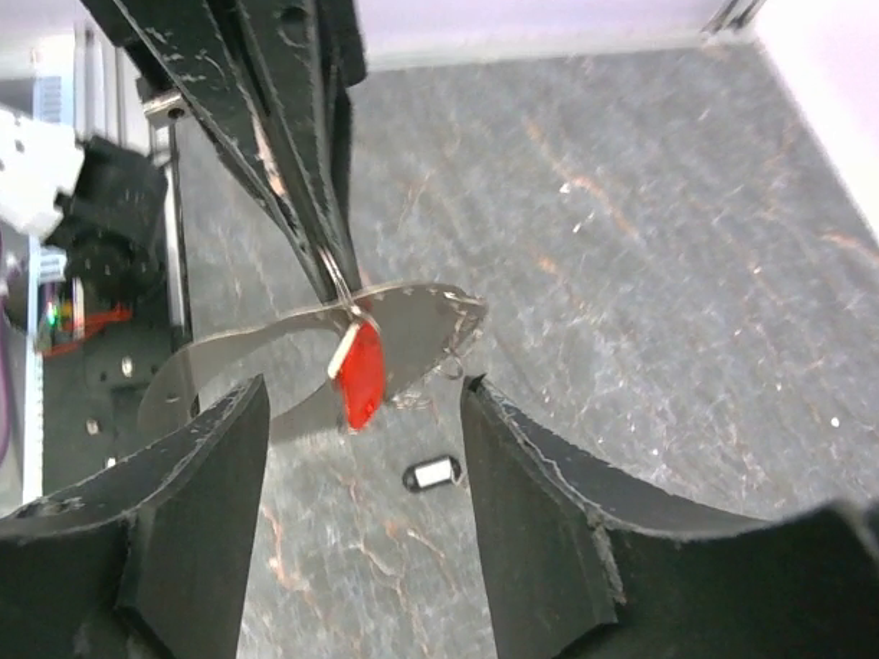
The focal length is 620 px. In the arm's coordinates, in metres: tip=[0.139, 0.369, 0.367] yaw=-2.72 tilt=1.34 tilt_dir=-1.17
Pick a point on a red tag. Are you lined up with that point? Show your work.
Red tag: at (354, 369)
Spot straight below the gripper: (320, 546)
Offset right in the picture ≈ 0.001 m
Offset up in the picture ≈ 0.019 m
Picture right, in the arm's axes = (cos(yaw), sin(yaw)) = (cos(-2.72), sin(-2.72)) = (-0.912, -0.409)
Picture up, in the arm's axes = (-sin(yaw), cos(yaw)) = (0.409, -0.912)
Move = offset right * picture right + offset up * picture up = 0.001 * (-0.912, -0.409) + 0.019 * (0.409, -0.912) = (0.007, -0.018) m
Target = tip + move = (0.139, 0.369) + (0.007, -0.018) = (0.146, 0.351) m
Length of the move = sqrt(0.007^2 + (-0.018)^2) = 0.019 m
Lined up (within 0.02 m)? 0.019 < 0.02, so yes
